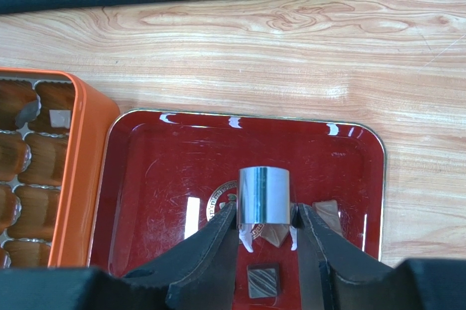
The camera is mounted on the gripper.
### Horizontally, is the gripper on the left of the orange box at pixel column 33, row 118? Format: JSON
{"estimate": false}

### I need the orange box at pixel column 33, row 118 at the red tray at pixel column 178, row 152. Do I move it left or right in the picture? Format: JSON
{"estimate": "right"}

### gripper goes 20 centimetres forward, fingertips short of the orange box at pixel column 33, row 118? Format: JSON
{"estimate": false}

